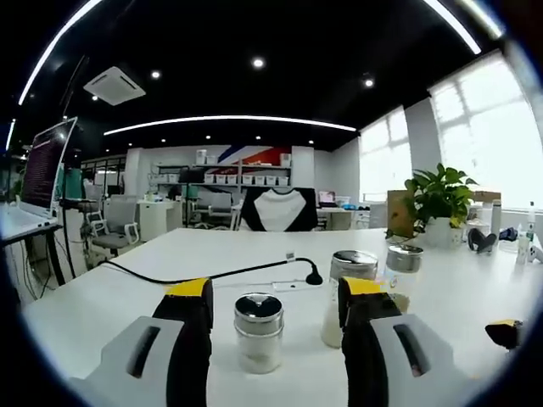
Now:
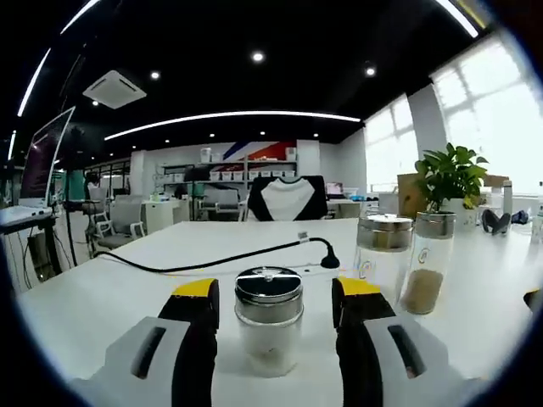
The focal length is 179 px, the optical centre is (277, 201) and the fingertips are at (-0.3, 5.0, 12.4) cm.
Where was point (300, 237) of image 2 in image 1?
[287, 257]
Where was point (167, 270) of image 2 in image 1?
[169, 282]
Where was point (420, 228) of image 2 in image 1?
[390, 261]
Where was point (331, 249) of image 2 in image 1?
[315, 268]
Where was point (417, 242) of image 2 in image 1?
[387, 272]
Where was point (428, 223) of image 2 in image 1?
[397, 259]
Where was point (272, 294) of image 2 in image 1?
[260, 316]
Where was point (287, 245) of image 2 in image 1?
[275, 264]
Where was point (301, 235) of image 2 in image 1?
[288, 255]
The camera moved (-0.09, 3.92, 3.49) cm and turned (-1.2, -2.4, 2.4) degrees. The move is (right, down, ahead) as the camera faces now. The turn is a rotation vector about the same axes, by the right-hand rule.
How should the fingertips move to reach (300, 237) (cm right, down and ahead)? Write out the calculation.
Match in image 1: (287, 257)
Lens distortion: too large to triangulate
Depth by eye ≈ 31.0 cm
Right of the camera ≈ 4.2 cm
Down from the camera ≈ 6.4 cm
From the fingertips = (right, down, depth) - fingertips = (4.2, 6.4, 31.0) - (-0.3, 5.0, 12.4) = (4.5, 1.4, 18.6) cm
Would the fingertips close on that exact spot? no
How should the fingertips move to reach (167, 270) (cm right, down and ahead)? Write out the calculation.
Match in image 1: (169, 282)
Lens distortion: too large to triangulate
Depth by eye ≈ 25.5 cm
Right of the camera ≈ -19.4 cm
Down from the camera ≈ 12.3 cm
From the fingertips = (right, down, depth) - fingertips = (-19.4, 12.3, 25.5) - (-0.3, 5.0, 12.4) = (-19.1, 7.3, 13.1) cm
Would the fingertips close on that exact spot? no
